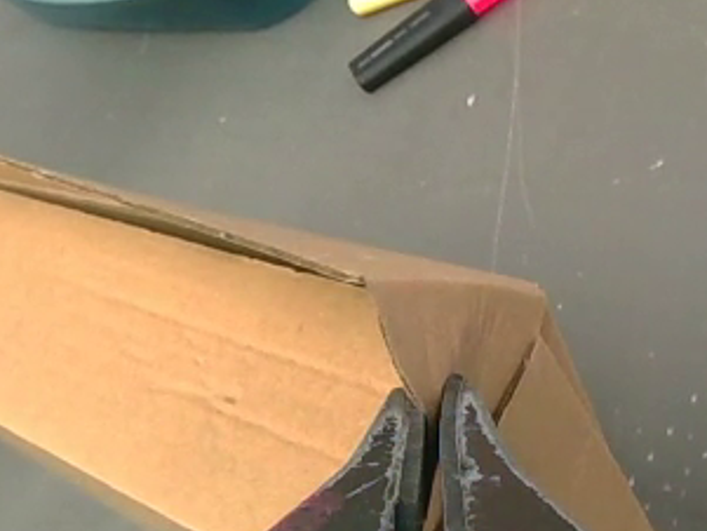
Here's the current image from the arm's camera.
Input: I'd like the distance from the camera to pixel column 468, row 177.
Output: Close to 17.4 in.
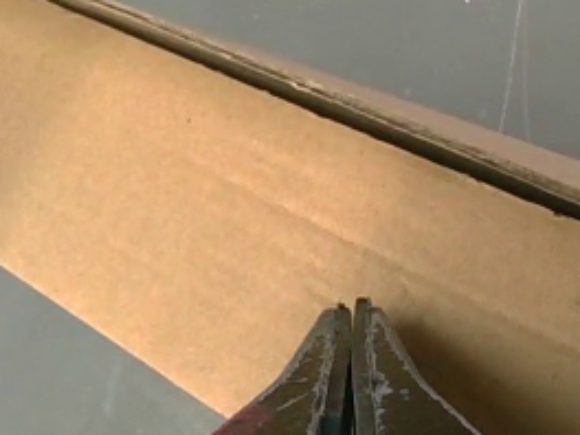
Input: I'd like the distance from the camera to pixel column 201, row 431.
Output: Close to 14.4 in.
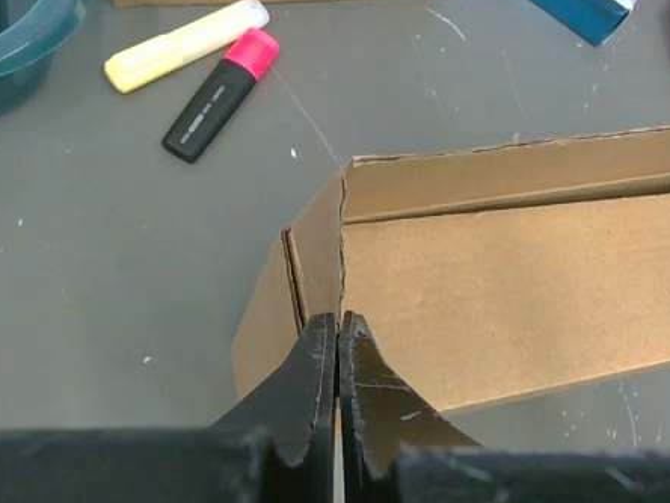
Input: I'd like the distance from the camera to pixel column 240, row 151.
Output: Close to 15.0 in.
